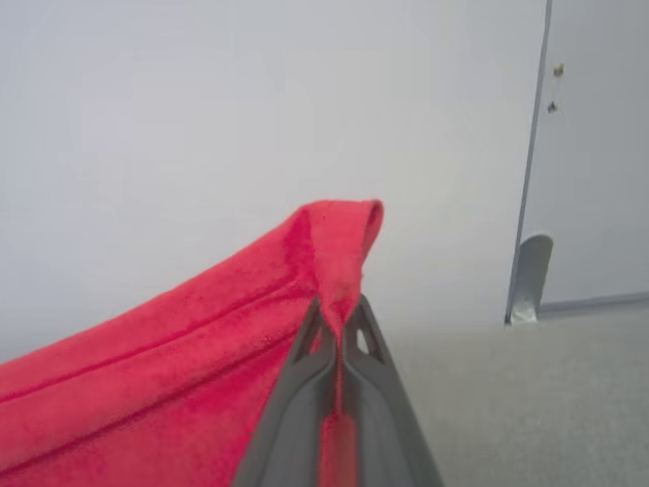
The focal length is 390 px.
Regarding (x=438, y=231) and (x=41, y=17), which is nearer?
(x=41, y=17)

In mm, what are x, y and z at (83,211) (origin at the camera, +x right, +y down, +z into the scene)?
(-262, -35, 431)

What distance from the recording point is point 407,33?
31.4 centimetres

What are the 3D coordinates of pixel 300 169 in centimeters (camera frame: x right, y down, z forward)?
(-2.4, -7.5, 39.6)

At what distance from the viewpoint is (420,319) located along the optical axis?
537mm

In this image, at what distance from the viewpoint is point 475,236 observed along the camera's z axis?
46.2cm

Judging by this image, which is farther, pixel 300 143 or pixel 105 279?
pixel 105 279

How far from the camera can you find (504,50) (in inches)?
13.39

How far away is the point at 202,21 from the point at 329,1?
0.11m

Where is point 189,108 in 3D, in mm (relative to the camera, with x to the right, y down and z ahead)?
(-124, -124, 361)

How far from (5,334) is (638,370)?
70.3 centimetres

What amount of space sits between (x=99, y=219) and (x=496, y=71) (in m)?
0.43

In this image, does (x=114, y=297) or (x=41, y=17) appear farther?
(x=114, y=297)

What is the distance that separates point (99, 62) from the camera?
0.34 m

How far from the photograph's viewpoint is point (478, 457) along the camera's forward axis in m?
0.26

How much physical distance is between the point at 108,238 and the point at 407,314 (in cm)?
38.3

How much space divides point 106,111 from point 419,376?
367 mm

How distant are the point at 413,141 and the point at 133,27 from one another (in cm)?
26.8

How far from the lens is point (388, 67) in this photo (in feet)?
1.08

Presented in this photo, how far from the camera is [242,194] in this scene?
1.369ft

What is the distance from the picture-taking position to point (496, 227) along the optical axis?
459 millimetres
